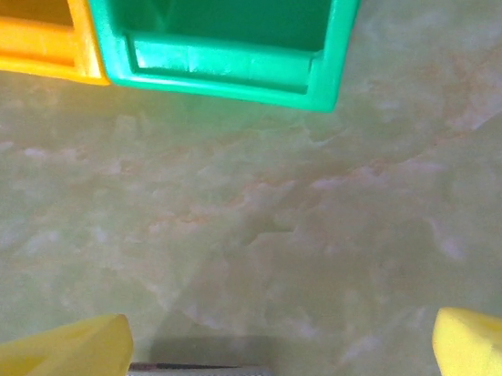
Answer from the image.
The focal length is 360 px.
Name the horizontal side of the gripper, as seen in the picture, where the orange bin at (37,27) is.
A. right B. left
B. left
Would the fingertips stop short of the orange bin at (37,27) with the gripper advancing 0.2 m?
A. Yes B. No
B. No
